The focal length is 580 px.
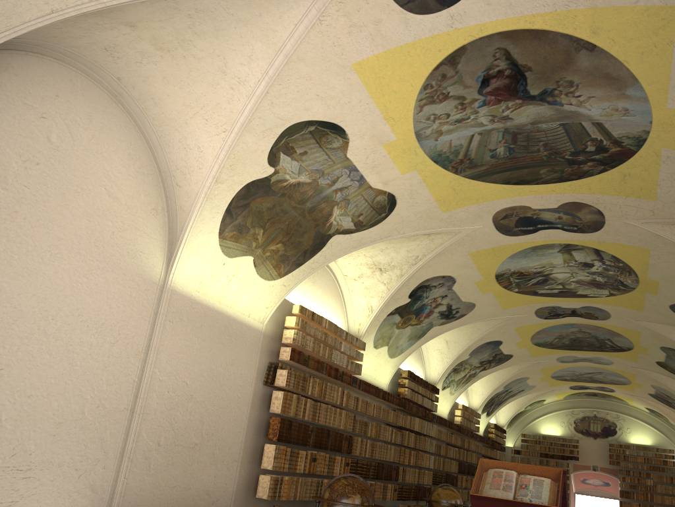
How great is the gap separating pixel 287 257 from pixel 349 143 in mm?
3015

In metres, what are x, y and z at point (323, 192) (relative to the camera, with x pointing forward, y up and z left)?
(11.34, 1.41, 0.26)

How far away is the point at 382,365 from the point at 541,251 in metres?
6.17

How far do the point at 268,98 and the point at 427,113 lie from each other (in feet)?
9.04

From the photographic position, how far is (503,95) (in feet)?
30.8

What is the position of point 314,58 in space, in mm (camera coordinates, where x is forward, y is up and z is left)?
(8487, 2998, 340)

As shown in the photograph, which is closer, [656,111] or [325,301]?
[656,111]

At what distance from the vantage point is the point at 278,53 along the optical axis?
829cm

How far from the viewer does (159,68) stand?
341 inches

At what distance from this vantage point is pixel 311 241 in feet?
40.6

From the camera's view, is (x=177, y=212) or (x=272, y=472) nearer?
(x=177, y=212)

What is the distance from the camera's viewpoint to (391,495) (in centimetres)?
1795

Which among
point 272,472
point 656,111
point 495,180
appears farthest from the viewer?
point 272,472

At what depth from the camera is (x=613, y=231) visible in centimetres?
1331

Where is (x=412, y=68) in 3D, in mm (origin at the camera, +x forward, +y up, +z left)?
(8890, 2980, -1138)

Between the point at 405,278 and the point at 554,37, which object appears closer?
the point at 554,37

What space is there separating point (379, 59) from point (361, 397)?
1121 cm

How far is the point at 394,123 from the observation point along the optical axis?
10075 millimetres

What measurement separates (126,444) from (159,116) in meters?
5.23

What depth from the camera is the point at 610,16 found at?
739 cm

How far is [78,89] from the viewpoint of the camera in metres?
8.51

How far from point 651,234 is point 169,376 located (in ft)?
34.3

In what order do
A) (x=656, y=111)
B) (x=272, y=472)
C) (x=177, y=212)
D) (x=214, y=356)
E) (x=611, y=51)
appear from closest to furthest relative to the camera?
(x=611, y=51) < (x=656, y=111) < (x=177, y=212) < (x=214, y=356) < (x=272, y=472)
